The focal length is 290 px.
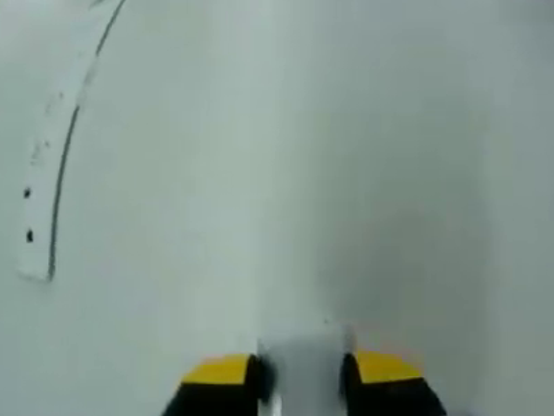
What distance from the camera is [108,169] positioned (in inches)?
6.58

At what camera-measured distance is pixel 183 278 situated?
149mm

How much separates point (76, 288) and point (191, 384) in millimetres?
127

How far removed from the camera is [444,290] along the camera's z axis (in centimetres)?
13.4

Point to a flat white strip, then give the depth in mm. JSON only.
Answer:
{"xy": [60, 145], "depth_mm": 178}

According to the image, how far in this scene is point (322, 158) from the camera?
0.503ft

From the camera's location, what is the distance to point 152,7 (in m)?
0.195

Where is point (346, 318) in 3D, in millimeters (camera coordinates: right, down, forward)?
(35, 56, 137)

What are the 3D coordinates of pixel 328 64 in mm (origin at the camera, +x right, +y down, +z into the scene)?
(31, -90, 164)

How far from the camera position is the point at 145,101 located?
0.173 meters

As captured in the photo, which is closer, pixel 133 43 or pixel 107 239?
pixel 107 239

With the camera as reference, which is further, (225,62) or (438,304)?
(225,62)

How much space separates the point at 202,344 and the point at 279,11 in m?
0.223

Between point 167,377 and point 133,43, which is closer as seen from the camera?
point 167,377

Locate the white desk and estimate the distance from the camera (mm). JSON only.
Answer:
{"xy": [375, 166], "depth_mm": 150}

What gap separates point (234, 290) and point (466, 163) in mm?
151

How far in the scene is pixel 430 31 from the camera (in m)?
0.164

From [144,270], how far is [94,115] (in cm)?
12.3

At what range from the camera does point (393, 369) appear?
3.33 inches
